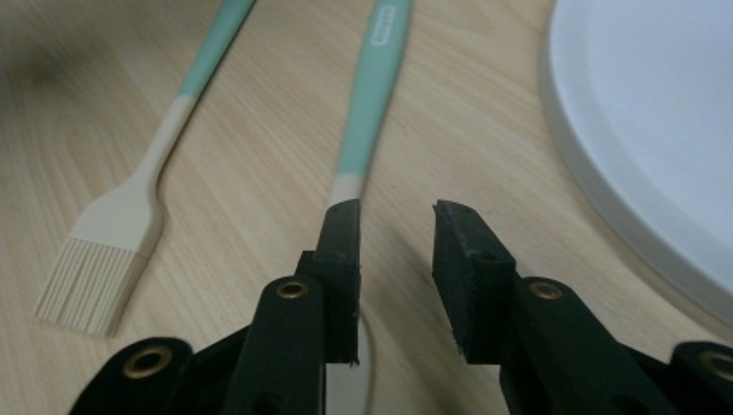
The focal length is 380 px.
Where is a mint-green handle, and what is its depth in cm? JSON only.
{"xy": [386, 37], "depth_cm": 15.3}
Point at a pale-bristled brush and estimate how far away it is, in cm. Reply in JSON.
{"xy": [108, 248], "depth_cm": 13.3}
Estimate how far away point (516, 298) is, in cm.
6.7
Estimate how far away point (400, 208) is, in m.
0.130
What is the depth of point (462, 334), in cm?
7.5
